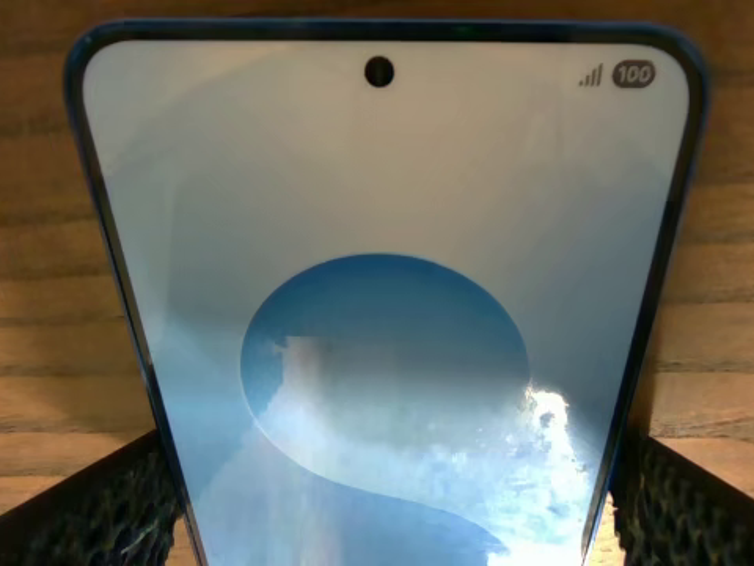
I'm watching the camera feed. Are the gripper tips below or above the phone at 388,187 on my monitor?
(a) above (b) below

b

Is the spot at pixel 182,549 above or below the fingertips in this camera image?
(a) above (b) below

b

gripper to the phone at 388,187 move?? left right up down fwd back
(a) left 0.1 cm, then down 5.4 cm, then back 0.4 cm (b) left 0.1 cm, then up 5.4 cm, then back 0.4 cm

b

